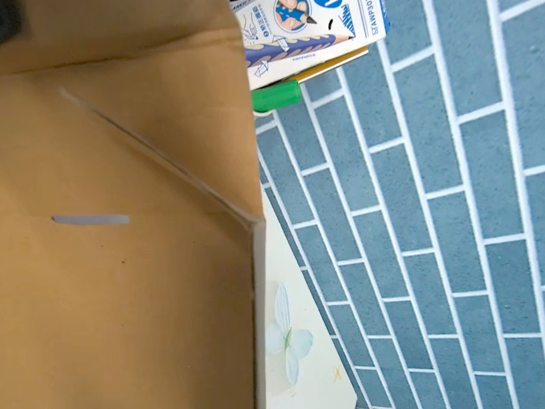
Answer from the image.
Is the spot at x=435, y=250 or the spot at x=446, y=129 the nearer one?
the spot at x=446, y=129
Would you say the spot at x=492, y=319 is behind the spot at x=464, y=15, depth-wise, from the camera's view?
yes
Along the viewing direction, how far away is the spot at x=497, y=320?
42.6 cm
